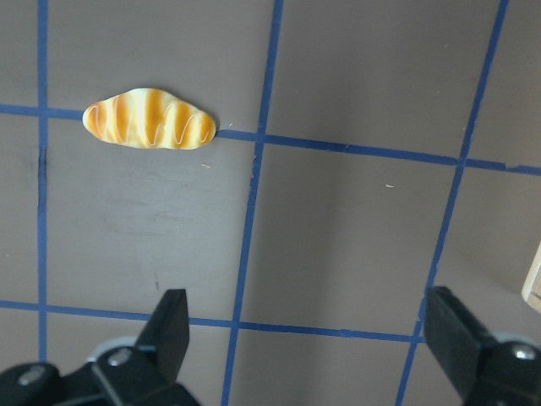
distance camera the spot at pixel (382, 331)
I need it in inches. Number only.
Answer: 20.7
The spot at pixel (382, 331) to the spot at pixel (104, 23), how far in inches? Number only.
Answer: 19.4
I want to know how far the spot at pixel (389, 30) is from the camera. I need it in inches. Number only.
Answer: 16.8
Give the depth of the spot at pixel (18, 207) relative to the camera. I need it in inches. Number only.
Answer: 18.0
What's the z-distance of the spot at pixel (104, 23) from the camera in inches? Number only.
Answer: 16.1
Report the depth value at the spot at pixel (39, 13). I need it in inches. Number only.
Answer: 15.9
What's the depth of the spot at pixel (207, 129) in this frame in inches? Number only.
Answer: 16.6
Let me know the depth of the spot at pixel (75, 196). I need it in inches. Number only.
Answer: 18.0
